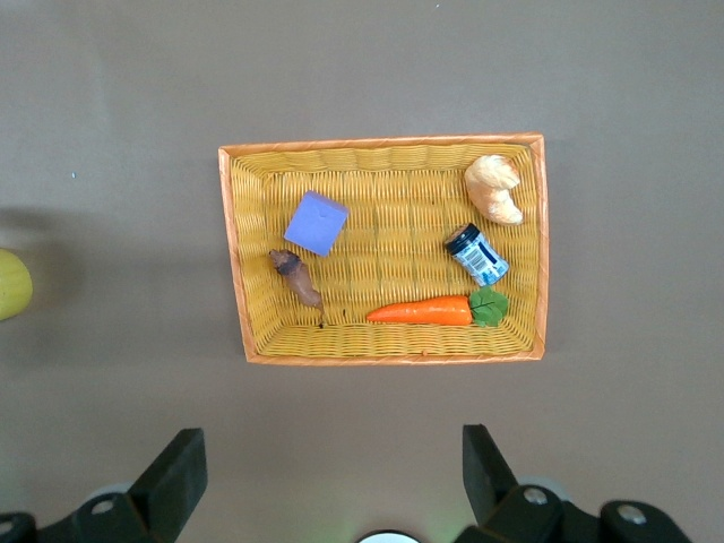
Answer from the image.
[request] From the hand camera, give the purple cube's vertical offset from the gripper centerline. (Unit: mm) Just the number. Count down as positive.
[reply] -81
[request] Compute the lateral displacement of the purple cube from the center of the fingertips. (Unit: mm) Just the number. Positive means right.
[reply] -42
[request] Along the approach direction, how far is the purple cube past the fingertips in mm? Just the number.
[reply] 392
